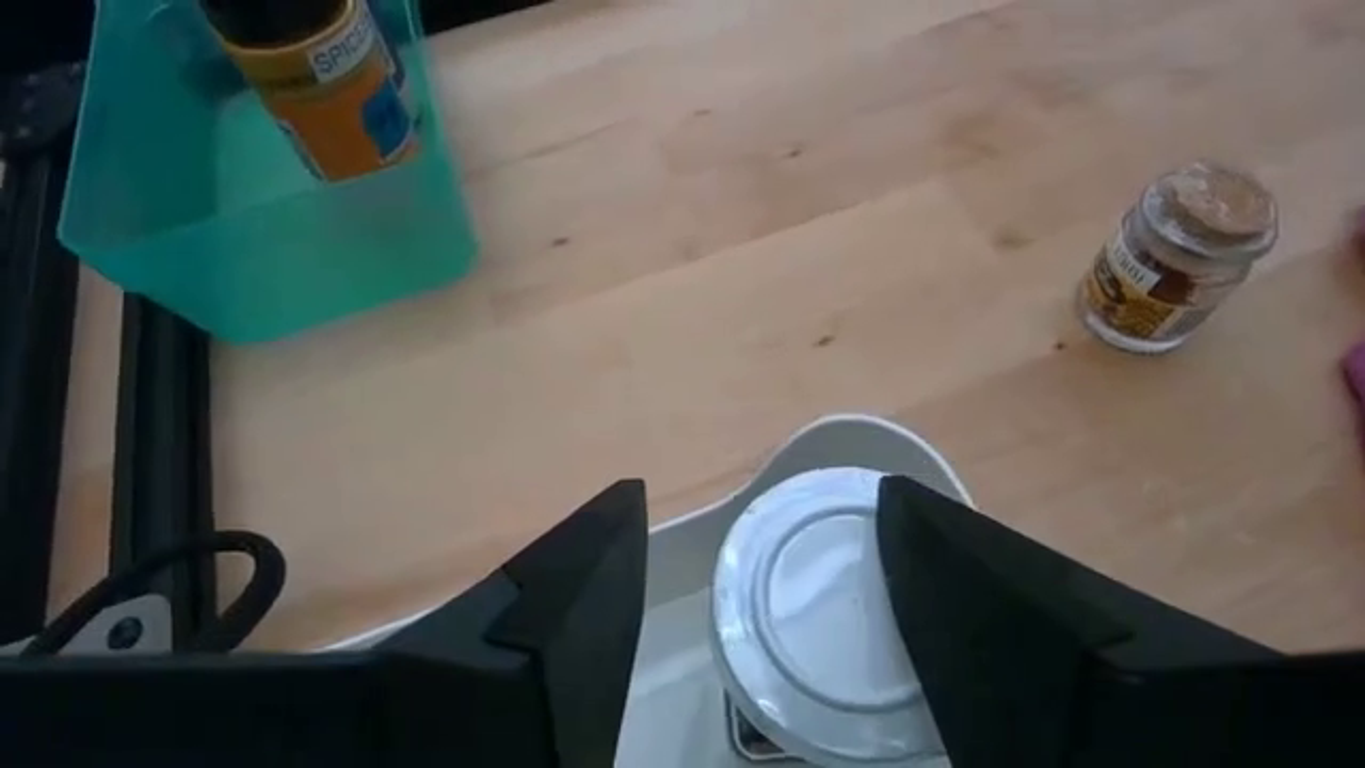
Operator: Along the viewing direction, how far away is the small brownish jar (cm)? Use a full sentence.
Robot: The range from the camera to the small brownish jar is 21 cm.
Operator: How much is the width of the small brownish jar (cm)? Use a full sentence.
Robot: The width across the small brownish jar works out to 4 cm.
